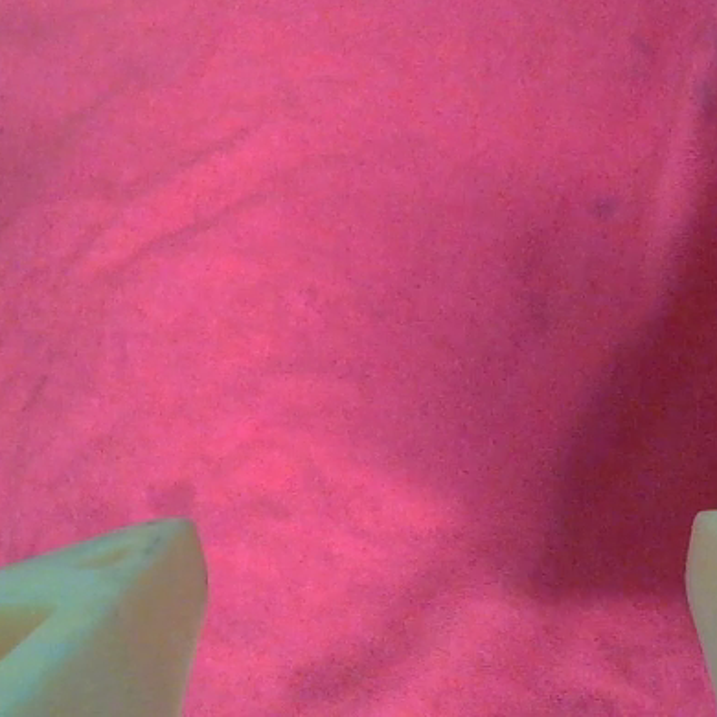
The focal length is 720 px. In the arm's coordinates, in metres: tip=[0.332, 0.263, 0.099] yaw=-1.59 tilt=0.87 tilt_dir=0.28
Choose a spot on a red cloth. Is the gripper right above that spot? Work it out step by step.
Red cloth: at (434, 216)
Where the gripper would land: (563, 551)
Error right in the image ≈ -0.030 m
Error up in the image ≈ 0.090 m
Image right, in the arm's axes = (cos(yaw), sin(yaw)) = (cos(-1.59), sin(-1.59)) = (-0.019, -1.000)
Image up, in the arm's axes = (-sin(yaw), cos(yaw)) = (1.000, -0.019)
Move = error right * image right + error up * image up = -0.030 * (-0.019, -1.000) + 0.090 * (1.000, -0.019) = (0.091, 0.028) m
Goal = tip + move = (0.332, 0.263) + (0.091, 0.028) = (0.423, 0.291) m
Distance to move = sqrt(0.091^2 + 0.028^2) = 0.095 m
Lined up (within 0.02 m)? 0.095 >= 0.02, so no
